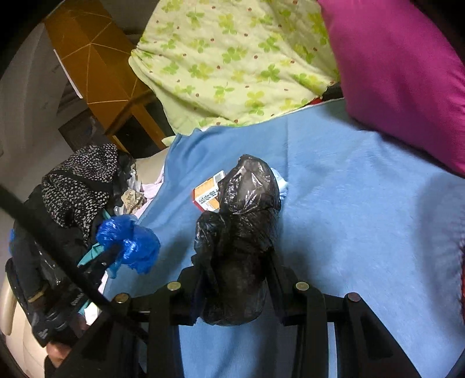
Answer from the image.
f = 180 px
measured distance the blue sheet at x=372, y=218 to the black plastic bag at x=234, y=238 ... 0.191 metres
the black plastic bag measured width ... 0.051 metres
